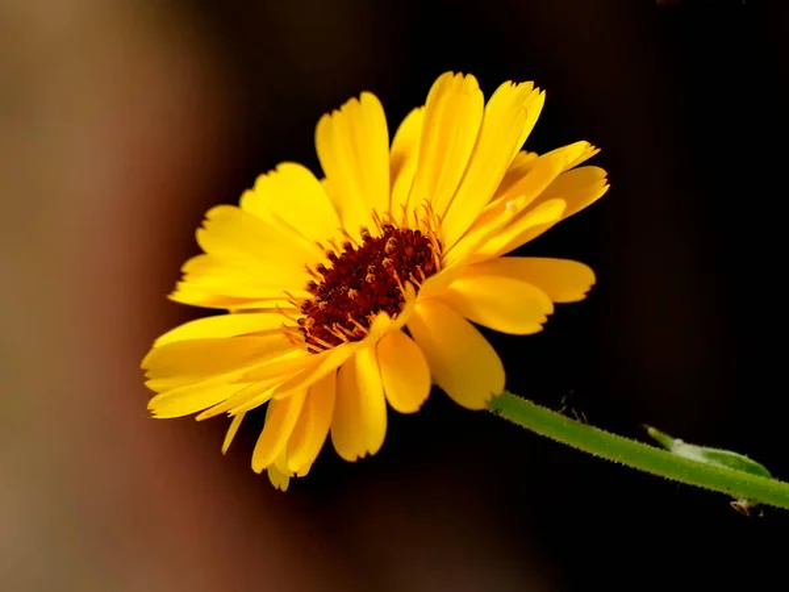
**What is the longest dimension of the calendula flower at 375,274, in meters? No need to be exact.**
0.05 m end to end.

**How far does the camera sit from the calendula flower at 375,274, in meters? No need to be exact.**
That's 0.14 m.

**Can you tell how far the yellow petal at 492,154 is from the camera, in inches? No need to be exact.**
The depth is 5 in.

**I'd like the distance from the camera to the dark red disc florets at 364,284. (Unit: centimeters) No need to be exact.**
14 cm.

